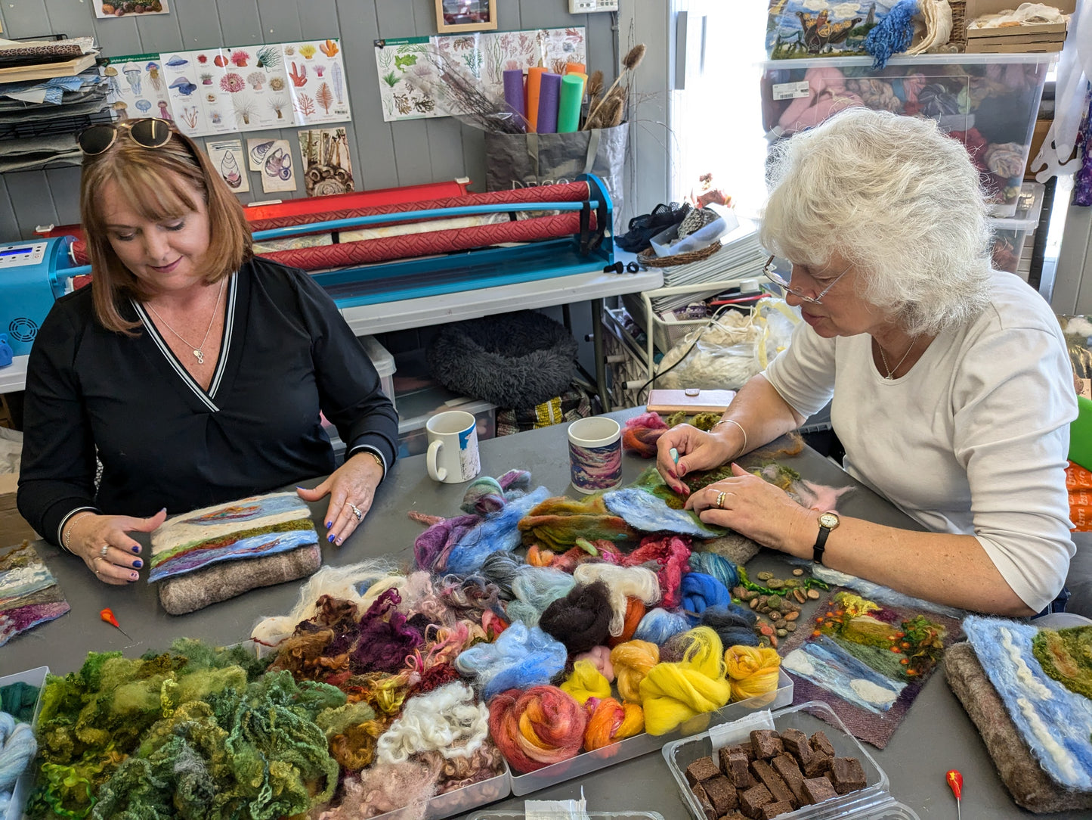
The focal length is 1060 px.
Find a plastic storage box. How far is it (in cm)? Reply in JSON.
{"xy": [923, 91], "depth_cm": 221.4}
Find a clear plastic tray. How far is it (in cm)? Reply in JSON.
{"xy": [645, 741], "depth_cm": 103.2}
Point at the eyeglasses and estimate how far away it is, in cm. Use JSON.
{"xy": [129, 125], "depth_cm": 145.5}
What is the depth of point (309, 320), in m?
1.619
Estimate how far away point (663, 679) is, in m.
1.033
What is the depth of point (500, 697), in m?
1.051
